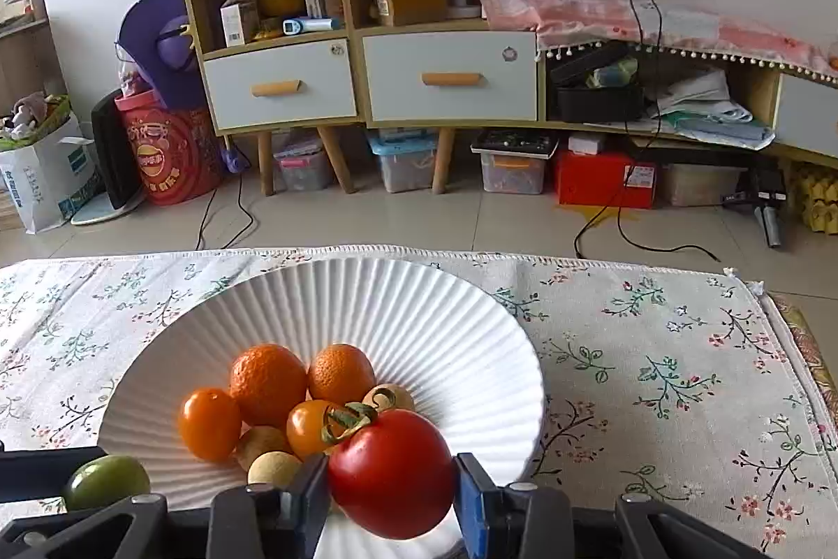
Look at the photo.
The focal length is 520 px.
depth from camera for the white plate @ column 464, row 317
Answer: 26.7 centimetres.
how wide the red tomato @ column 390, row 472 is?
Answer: Roughly 3.2 centimetres.
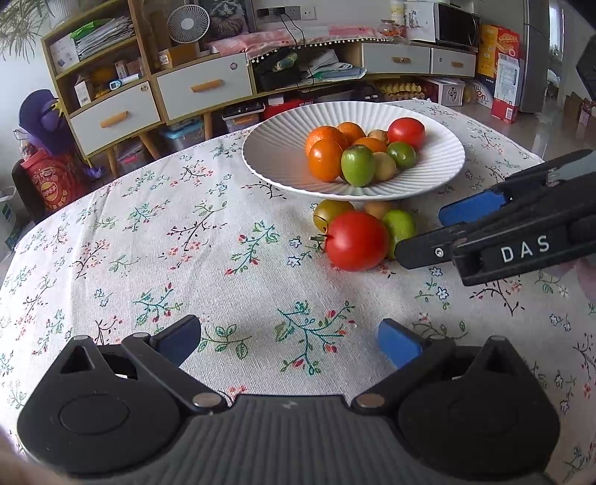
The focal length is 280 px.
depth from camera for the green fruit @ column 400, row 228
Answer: 17.2 centimetres.
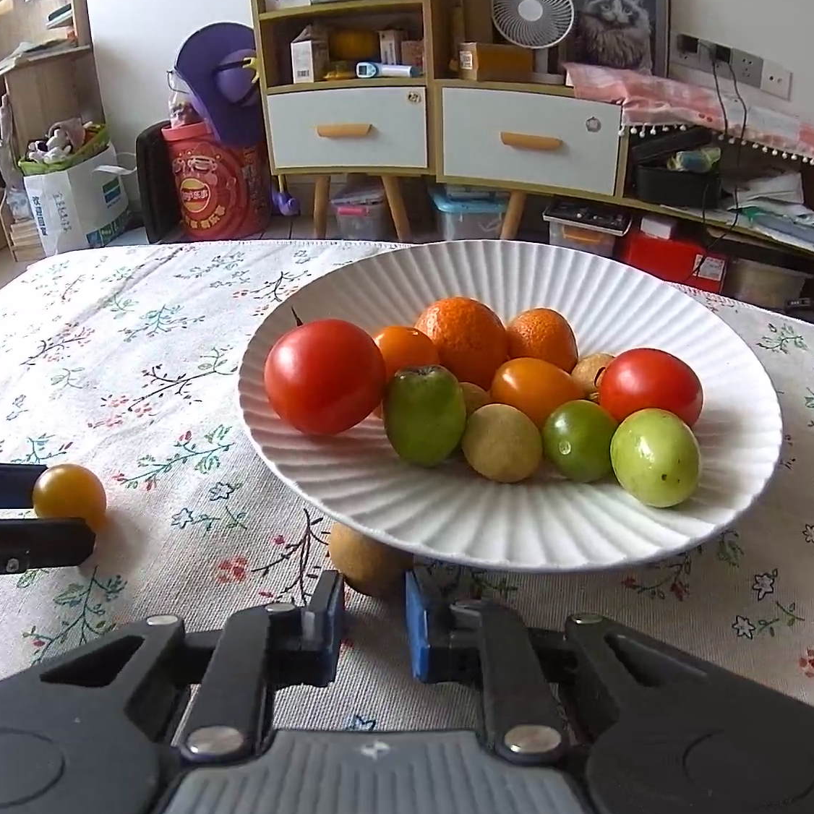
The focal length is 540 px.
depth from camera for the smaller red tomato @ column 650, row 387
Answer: 16.0 centimetres.
